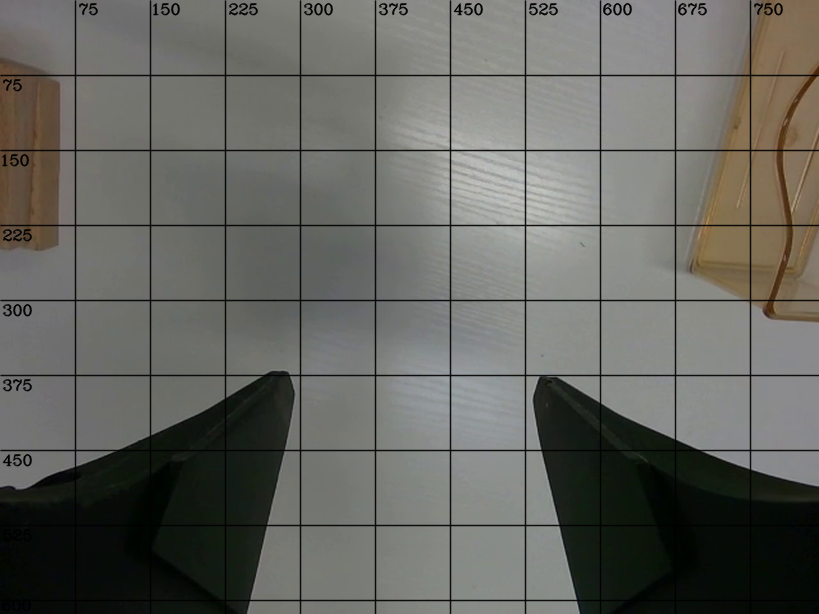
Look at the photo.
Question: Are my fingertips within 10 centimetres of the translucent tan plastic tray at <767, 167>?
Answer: No.

